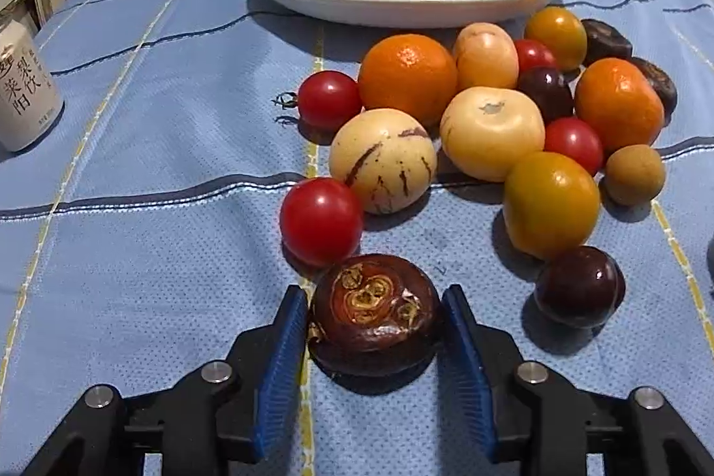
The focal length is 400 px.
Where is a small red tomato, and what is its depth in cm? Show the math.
Location: (322, 217)
Opposite edges: (321, 178), (321, 266)
Apparent span = 266 − 178 = 88 px
Actual span ≈ 3.0 cm
Distance = focal length × actual span / apparent span = 400 × 3.0 / 88 = 13.6 cm
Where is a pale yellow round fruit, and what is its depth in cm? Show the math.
Location: (384, 155)
Opposite edges: (348, 122), (421, 196)
Apparent span = √((421 − 348)² + (196 − 122)²) = 104 px
Actual span ≈ 3.8 cm
Distance = focal length × actual span / apparent span = 400 × 3.8 / 104 = 14.6 cm
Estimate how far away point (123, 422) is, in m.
0.061
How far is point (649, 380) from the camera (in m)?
0.107
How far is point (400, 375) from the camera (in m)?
0.119
